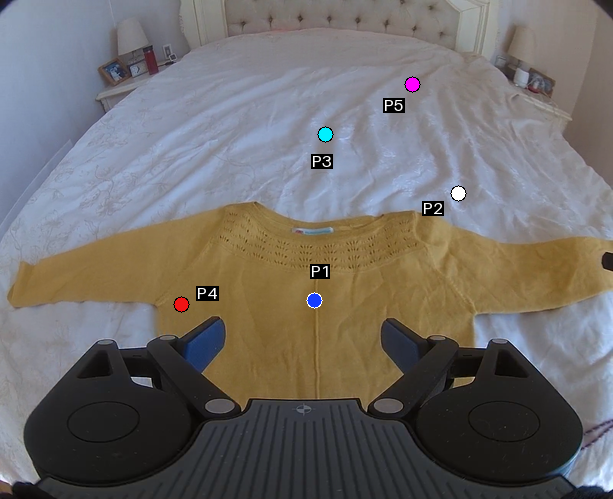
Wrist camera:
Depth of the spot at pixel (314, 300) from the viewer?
Estimated at 36 cm.
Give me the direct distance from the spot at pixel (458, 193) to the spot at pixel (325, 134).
Close to 30 cm.
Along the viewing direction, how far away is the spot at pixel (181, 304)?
It's 36 cm away.
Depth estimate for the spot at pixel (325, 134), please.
Somewhere near 59 cm.
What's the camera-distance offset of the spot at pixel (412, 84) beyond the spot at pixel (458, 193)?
Close to 32 cm.
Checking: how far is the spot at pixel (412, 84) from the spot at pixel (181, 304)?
Estimated: 94 cm.
